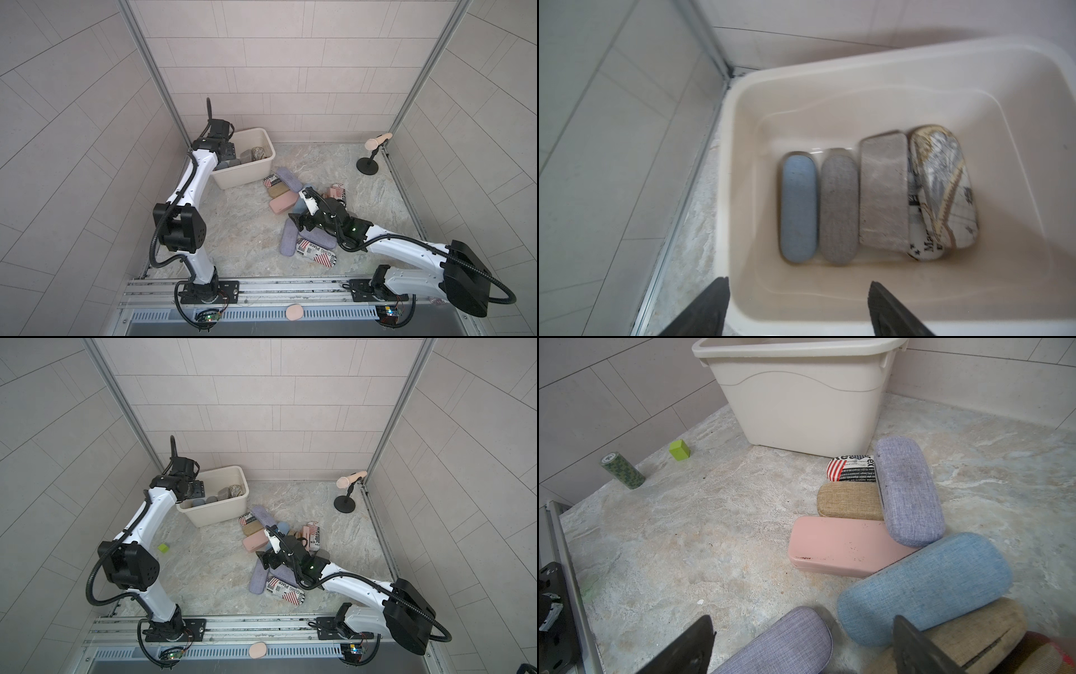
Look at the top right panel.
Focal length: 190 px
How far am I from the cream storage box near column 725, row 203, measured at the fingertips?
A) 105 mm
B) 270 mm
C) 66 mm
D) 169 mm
A)
